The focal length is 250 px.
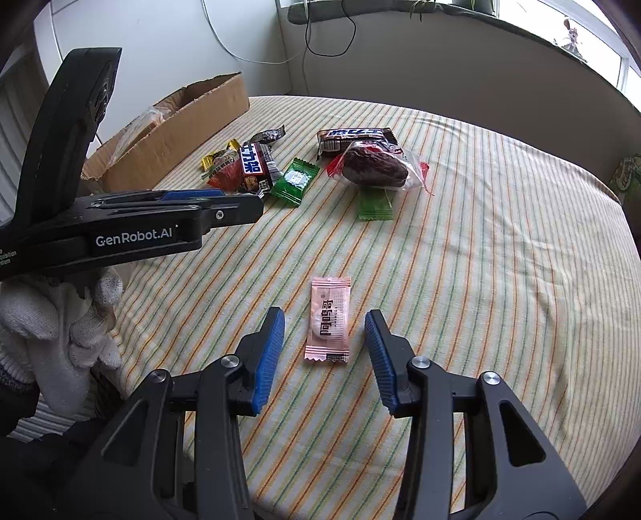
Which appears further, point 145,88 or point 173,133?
point 145,88

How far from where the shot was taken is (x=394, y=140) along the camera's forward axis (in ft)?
0.68

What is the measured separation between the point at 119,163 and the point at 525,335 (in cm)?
36.3

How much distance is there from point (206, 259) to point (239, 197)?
2.13 inches

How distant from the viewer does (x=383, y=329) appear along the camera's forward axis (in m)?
0.10

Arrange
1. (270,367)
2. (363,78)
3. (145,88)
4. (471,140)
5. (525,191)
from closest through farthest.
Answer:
(270,367) < (525,191) < (471,140) < (145,88) < (363,78)

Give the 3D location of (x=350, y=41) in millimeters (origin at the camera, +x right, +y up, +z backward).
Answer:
(78, 579, -488)

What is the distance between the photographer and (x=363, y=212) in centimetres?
17.2

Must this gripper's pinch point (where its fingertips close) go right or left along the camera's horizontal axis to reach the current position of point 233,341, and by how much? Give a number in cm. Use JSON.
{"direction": "left", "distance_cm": 5.1}

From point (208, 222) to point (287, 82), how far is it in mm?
775

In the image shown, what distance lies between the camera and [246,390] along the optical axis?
0.07m

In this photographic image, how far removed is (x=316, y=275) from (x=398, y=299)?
0.162 feet

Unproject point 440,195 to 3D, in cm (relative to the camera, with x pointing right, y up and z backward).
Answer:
(9.4, 4.6, -17.7)

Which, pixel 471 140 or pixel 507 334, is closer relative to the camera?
pixel 507 334

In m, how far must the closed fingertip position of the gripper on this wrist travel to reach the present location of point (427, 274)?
0.07

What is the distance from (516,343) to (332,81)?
2.514ft

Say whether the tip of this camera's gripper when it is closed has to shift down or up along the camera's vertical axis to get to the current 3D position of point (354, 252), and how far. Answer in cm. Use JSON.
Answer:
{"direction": "up", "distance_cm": 3.7}

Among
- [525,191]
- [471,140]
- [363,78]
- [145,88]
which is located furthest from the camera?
[363,78]

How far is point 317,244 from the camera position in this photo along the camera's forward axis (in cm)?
16.0

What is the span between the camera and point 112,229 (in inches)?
2.67

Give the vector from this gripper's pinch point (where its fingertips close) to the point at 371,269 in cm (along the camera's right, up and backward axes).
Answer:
(2.8, 2.7, -1.6)

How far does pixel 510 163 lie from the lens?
0.638ft

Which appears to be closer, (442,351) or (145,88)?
(442,351)

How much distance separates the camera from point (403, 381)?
69 millimetres

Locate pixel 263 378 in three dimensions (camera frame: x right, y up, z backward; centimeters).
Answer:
(-1.9, -4.2, -7.3)

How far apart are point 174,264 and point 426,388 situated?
179 millimetres

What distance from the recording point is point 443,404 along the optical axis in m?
0.06
